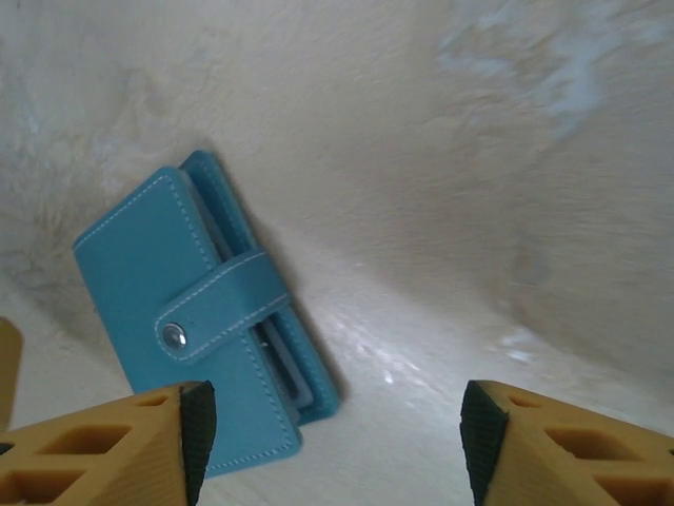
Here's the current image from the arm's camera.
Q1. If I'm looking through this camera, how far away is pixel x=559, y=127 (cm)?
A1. Roughly 10.2 cm.

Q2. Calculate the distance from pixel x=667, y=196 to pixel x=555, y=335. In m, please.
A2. That's roughly 0.042 m.

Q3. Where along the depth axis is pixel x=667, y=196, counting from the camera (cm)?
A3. Approximately 9.5 cm.

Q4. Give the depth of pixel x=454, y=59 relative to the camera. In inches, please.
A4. 4.3 in.

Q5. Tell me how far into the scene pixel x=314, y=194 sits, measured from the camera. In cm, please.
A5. It's 13.5 cm away.

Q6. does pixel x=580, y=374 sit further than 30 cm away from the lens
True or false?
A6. false

